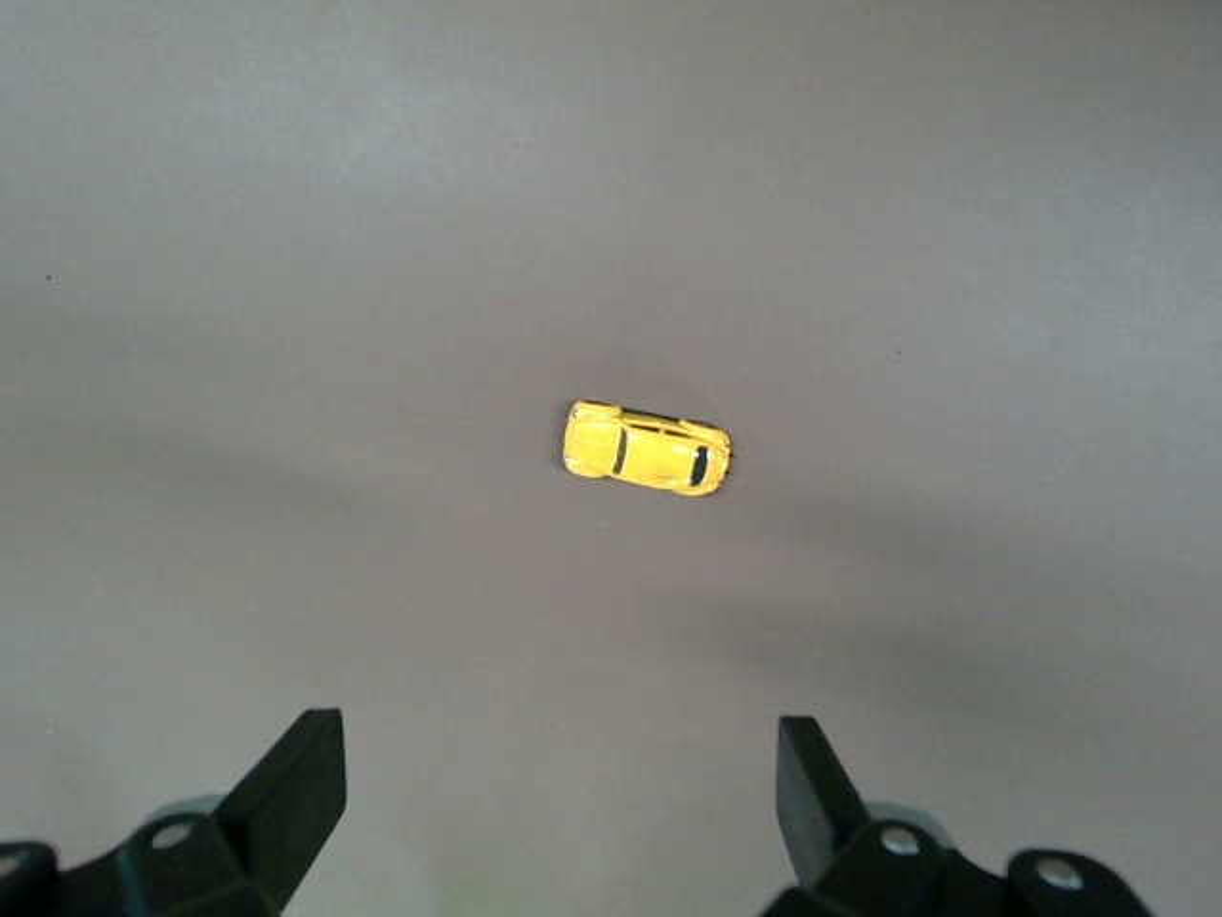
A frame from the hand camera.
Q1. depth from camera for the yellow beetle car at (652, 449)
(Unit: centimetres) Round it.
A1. Roughly 45 cm.

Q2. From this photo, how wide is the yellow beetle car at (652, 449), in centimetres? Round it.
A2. Roughly 4 cm.

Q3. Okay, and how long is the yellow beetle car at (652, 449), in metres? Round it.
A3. Roughly 0.10 m.

